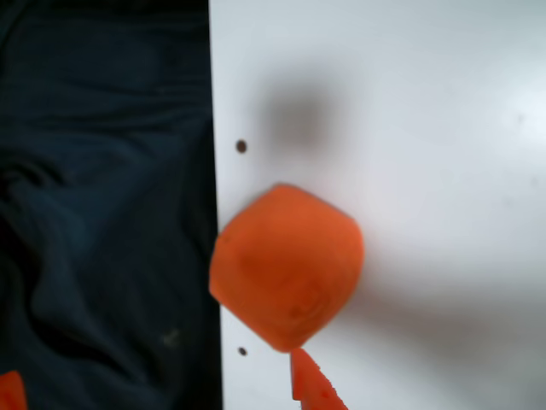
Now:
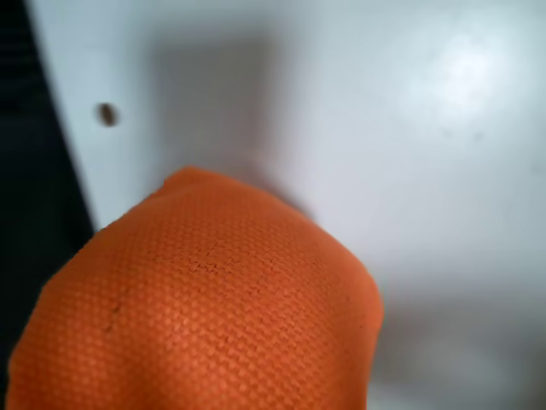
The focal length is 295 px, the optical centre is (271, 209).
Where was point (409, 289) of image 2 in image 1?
[421, 286]
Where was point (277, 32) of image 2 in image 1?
[343, 100]
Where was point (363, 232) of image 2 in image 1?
[390, 237]
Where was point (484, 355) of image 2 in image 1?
[481, 352]
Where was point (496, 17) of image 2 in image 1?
[489, 101]
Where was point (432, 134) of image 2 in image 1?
[444, 173]
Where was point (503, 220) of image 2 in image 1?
[496, 241]
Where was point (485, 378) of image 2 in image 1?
[481, 373]
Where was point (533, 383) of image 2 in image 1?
[524, 385]
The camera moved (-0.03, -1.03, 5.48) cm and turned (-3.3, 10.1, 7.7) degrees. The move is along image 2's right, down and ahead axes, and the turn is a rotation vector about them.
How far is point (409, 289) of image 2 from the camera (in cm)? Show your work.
In image 1: (421, 286)
Lens distortion: small
Corrected for the turn = (421, 286) rotated by (3.3, -10.1, -7.7) degrees = (366, 248)
Shift in x = 366 - 409 = -43 px
Pixels from centre = 366 - 271 = 95 px
Depth = (focal length * move right - pixels from centre * move ahead) / shift = (295 * (-0.03) - 95 * 5.48) / (-43) = (-8.85 - 520.6) / (-43) = -529.45 / (-43) = 12.3 cm
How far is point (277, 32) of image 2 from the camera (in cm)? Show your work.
In image 1: (343, 100)
Lens distortion: small
Corrected for the turn = (343, 100) rotated by (3.3, -10.1, -7.7) degrees = (275, 78)
Shift in y = 78 - 32 = 46 px
Pixels from centre = 78 - 209 = -131 px
Depth = (focal length * move down - pixels from centre * move ahead) / shift = (295 * (-1.03) - (-131) * 5.48) / 46 = (-303.85 - (-717.88)) / 46 = 414.03 / 46 = 9.0 cm
